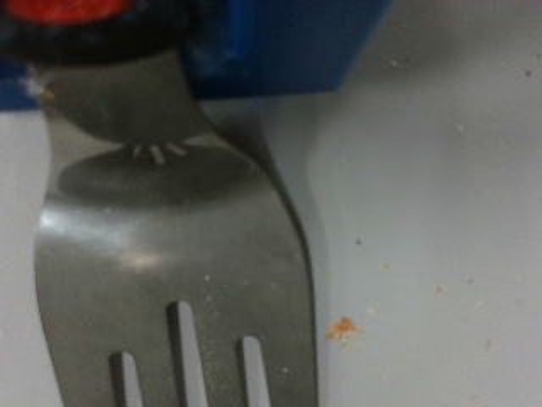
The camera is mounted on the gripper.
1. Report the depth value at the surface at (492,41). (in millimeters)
Close to 78 mm.
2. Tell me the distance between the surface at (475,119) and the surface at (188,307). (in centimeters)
Around 5.4 cm, point to point.
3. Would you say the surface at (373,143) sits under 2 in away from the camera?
No.
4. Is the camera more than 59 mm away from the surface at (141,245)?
Yes.
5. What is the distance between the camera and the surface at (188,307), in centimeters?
Somewhere near 8.4 cm.
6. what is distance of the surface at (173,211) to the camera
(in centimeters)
That's 7.5 cm.
